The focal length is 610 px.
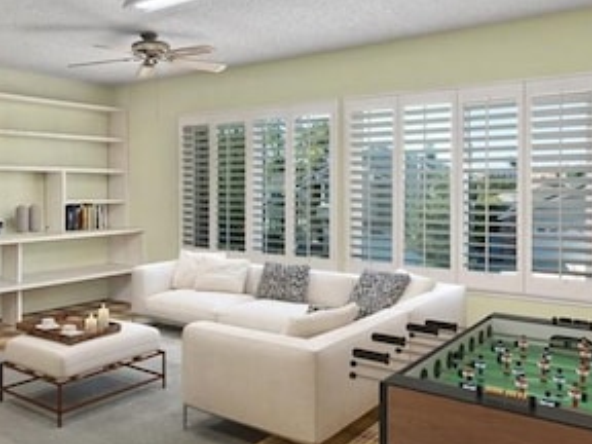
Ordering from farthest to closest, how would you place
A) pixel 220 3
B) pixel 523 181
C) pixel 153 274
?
pixel 153 274 → pixel 523 181 → pixel 220 3

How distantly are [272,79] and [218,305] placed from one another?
239 cm

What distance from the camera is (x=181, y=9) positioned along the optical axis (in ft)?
13.6

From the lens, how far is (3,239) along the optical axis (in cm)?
564

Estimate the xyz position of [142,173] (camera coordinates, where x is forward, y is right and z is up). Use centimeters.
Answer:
(714, -187, 59)

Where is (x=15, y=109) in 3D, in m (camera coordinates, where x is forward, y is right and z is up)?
(6.25, -3.08, 1.23)

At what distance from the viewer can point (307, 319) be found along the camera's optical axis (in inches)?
135

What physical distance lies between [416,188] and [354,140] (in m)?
0.73

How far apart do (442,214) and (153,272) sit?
268 cm

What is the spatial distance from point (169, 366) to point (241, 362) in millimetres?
1626

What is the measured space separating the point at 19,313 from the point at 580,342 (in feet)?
16.6

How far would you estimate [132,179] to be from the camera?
724cm

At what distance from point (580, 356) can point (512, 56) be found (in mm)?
2905

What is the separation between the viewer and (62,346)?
374 centimetres

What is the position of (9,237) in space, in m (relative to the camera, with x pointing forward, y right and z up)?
(5.78, -2.88, -0.15)

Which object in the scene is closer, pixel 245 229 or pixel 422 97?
pixel 422 97

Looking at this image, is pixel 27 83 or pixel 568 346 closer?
pixel 568 346

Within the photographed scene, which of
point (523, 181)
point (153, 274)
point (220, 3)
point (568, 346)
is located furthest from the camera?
point (153, 274)

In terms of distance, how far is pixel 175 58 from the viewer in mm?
4435

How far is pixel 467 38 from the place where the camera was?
5.05 metres

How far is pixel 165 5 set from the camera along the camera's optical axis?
3.84m

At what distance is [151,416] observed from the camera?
3749 millimetres

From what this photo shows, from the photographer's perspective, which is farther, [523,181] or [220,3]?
[523,181]
